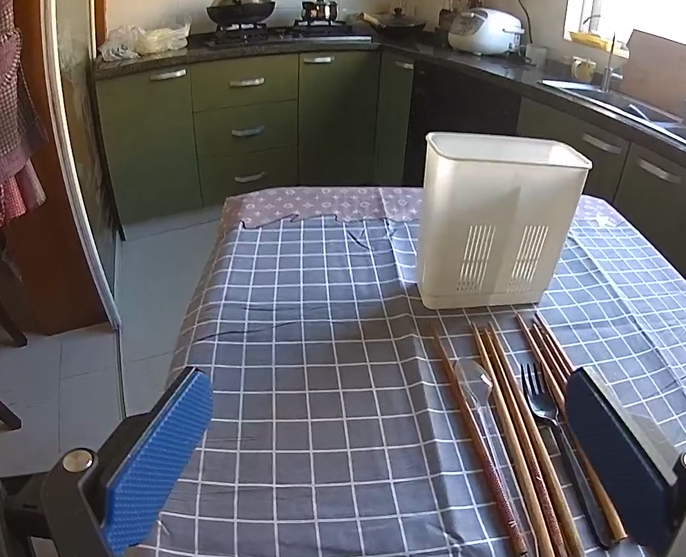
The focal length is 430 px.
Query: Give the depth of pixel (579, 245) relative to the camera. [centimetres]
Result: Somewhere near 50.1 centimetres.
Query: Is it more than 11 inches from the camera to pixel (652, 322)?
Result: Yes.
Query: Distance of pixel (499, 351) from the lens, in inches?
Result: Roughly 14.0 inches from the viewpoint.
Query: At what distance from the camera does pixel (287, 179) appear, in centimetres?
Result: Depth: 197.6 centimetres.
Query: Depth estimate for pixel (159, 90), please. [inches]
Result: Pixel (159, 90) sits about 57.8 inches away.
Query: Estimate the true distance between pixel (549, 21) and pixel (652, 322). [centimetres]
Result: Straight line: 167.1 centimetres.
